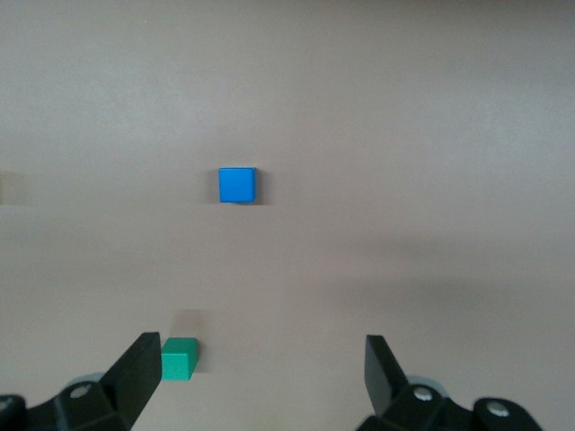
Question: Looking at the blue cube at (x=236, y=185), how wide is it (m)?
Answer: 0.056 m

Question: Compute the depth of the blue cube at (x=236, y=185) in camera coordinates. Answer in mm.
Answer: 506 mm

